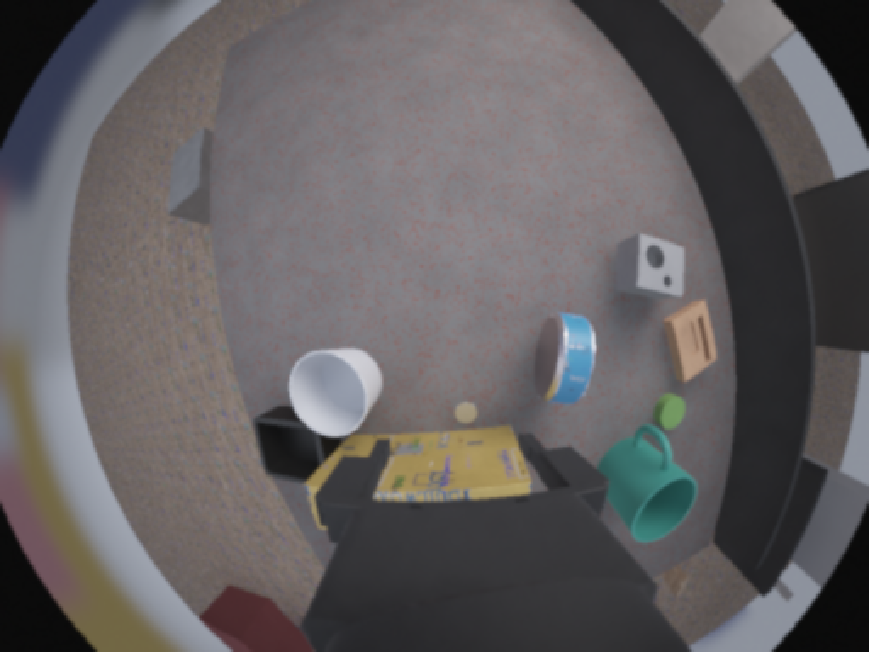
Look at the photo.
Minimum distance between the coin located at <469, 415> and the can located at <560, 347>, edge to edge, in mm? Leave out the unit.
71
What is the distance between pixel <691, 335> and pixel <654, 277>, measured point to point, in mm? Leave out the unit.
117
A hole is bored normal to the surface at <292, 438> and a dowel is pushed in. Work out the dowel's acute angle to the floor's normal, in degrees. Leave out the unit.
1
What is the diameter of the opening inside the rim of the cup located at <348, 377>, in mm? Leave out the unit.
83
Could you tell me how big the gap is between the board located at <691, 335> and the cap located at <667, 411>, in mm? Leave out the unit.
20
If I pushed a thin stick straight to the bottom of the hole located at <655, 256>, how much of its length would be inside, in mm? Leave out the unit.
17
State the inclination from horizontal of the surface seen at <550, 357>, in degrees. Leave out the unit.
89
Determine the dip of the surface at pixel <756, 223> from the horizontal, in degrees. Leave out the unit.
90
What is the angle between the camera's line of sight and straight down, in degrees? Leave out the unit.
7
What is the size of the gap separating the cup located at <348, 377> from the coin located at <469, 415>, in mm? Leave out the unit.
86
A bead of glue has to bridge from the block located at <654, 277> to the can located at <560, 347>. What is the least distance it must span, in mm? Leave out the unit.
68
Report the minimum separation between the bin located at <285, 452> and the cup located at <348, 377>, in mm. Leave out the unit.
8
